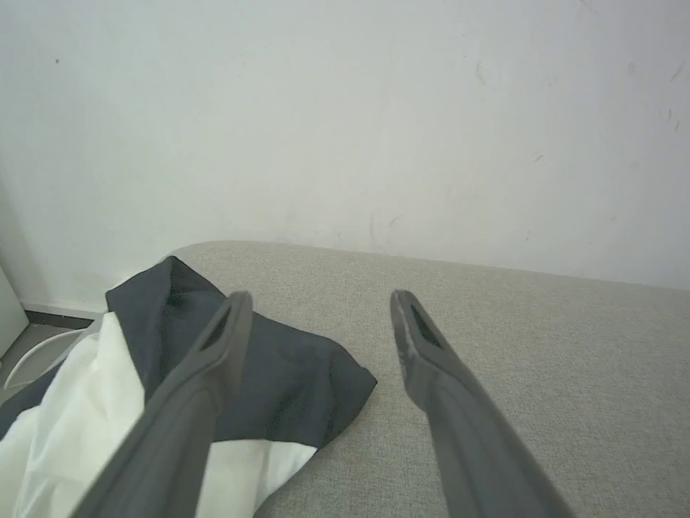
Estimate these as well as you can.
1. How far from the camera would you say the surface at column 136, row 196 is in inches? Just the number.
25.1
2. Say how far the garment at column 300, row 388 is from the surface at column 493, row 139. (Unit: inches) Just the number.
18.6
3. Looking at this photo, what's the depth of the surface at column 354, row 69 in inches? Just the number.
19.7
4. How far is the surface at column 614, row 286 located from the surface at column 354, row 69 in inches? Just the number.
17.9
5. nearer the camera? the garment at column 300, row 388 or the surface at column 673, row 126
garment at column 300, row 388
